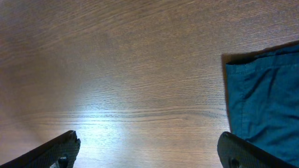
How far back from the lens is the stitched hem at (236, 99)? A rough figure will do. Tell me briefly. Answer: Looks like 21 cm.
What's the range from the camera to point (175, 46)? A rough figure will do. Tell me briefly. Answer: About 22 cm.
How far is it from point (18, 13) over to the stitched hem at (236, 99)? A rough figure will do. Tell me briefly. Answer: Roughly 40 cm in a straight line.
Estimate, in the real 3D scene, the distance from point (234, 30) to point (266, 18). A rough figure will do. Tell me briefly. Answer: Straight line: 3 cm.
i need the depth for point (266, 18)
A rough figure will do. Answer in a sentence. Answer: It's roughly 17 cm from the lens.
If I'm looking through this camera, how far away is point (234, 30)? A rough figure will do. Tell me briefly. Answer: About 19 cm.
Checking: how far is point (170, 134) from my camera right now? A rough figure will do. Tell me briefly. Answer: Maybe 28 cm.
